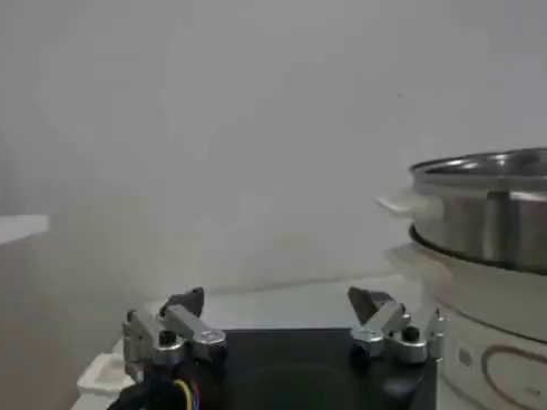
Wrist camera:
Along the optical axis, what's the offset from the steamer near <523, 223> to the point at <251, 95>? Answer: About 370 mm.
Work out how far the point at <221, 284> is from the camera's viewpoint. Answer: Depth: 723 mm.
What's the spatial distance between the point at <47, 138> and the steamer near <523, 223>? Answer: Close to 719 mm.
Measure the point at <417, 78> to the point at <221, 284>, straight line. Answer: That's roughly 522 mm.
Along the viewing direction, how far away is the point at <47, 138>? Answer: Roughly 653 mm from the viewpoint.
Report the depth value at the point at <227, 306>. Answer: About 657 mm from the camera.
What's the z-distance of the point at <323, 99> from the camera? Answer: About 655 mm from the camera.
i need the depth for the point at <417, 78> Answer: 652 mm from the camera.
